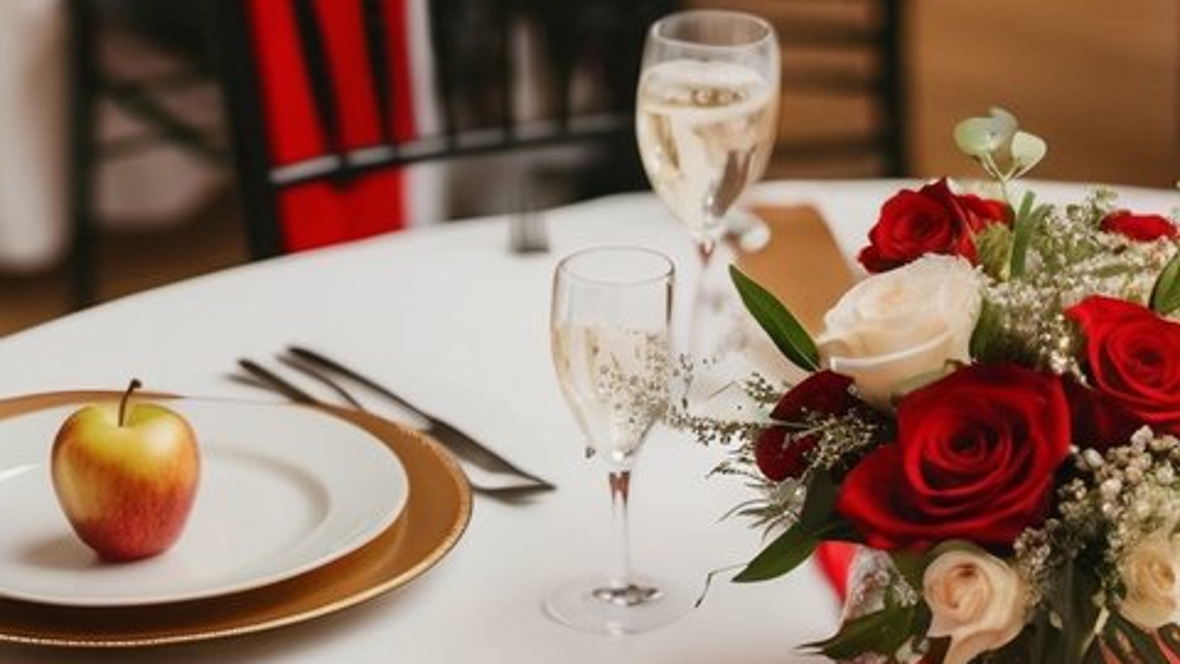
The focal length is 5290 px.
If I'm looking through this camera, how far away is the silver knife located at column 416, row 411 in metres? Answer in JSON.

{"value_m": 2.74}

